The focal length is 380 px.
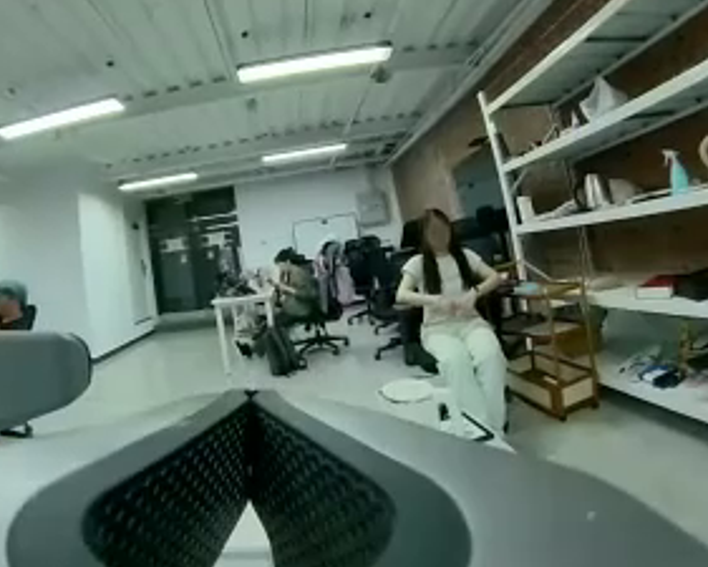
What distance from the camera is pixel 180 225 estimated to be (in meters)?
4.946

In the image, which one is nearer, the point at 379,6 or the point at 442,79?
the point at 379,6

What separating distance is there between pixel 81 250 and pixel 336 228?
3.395 m

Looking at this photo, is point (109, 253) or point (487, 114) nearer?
point (487, 114)

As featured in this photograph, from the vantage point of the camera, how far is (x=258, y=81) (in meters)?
3.067

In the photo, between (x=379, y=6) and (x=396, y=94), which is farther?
(x=396, y=94)

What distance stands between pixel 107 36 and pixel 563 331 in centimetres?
338.6

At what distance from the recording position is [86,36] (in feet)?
6.076

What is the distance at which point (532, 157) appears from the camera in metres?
2.154

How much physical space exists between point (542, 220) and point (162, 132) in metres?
4.046

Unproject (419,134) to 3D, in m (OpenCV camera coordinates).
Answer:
(0.924, -1.929, 4.888)

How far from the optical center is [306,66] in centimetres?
247.7

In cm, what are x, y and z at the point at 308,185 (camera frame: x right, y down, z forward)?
(-60.0, -134.6, 512.0)

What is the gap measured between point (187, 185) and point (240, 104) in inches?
66.86

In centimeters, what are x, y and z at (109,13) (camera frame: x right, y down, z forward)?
(-151.6, -172.1, 172.3)

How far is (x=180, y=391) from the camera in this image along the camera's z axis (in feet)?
10.308

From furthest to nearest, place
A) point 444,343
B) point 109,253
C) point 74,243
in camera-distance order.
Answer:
point 109,253 → point 74,243 → point 444,343

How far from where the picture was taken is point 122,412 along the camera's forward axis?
8.789 feet

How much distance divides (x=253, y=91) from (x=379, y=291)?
2509 mm

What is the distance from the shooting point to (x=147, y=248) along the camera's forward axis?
501.3 cm

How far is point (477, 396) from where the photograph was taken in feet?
6.207

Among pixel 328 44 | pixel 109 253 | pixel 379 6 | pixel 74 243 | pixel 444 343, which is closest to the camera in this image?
pixel 444 343

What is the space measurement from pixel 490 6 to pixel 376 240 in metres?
2.572
